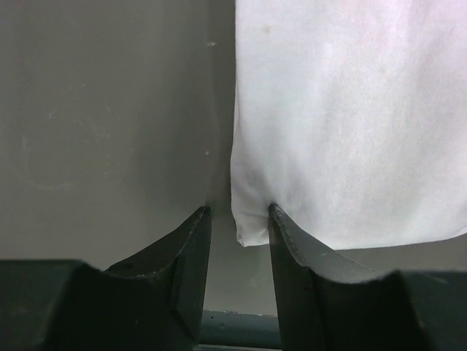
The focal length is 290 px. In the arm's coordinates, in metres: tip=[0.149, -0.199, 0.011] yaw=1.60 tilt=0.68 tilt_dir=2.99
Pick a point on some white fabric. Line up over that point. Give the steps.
White fabric: at (351, 131)
Spot straight below the gripper: (239, 212)
Error right in the picture ≈ 0.053 m
Error up in the picture ≈ 0.041 m
Picture right, in the arm's axes = (cos(yaw), sin(yaw)) = (cos(1.60), sin(1.60)) = (-0.029, 1.000)
Picture up, in the arm's axes = (-sin(yaw), cos(yaw)) = (-1.000, -0.029)
Move = error right · picture right + error up · picture up = 0.053 · (-0.029, 1.000) + 0.041 · (-1.000, -0.029) = (-0.043, 0.052) m
Target = tip + move = (0.149, -0.199) + (-0.043, 0.052) = (0.106, -0.147) m
Length of the move = √((-0.043)² + 0.052²) = 0.067 m
Lined up to begin with (within 0.02 m)? 0.067 ≥ 0.02, so no
